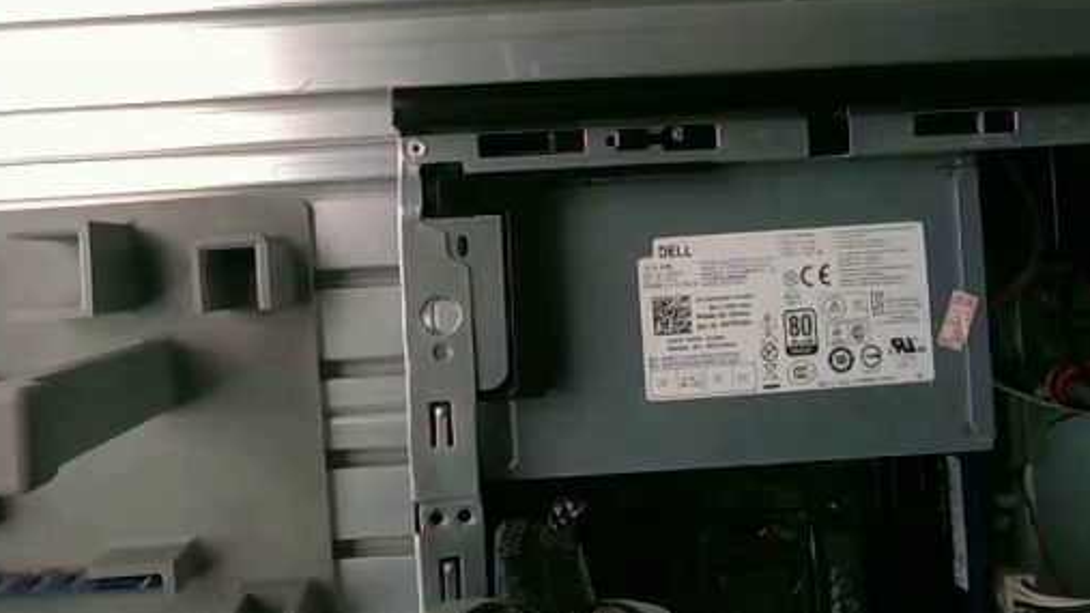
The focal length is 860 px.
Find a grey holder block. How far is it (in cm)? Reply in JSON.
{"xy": [3, 439], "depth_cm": 23.2}
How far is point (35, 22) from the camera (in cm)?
38.1
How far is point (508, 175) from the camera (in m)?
0.216
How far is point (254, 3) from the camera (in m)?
0.382
